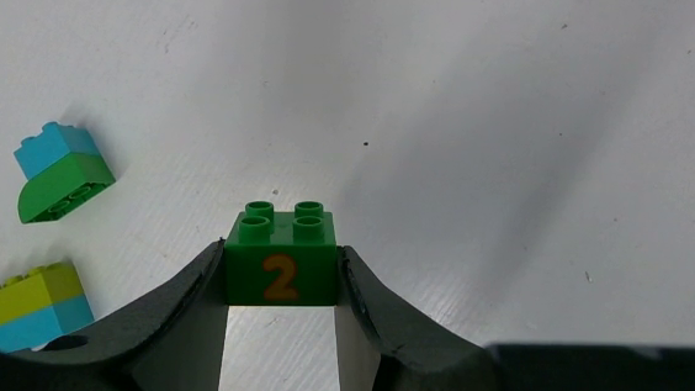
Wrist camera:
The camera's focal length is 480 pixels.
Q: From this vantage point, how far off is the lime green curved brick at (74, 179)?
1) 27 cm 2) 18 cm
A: 1
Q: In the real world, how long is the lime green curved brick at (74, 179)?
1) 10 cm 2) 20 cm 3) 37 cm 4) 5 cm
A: 4
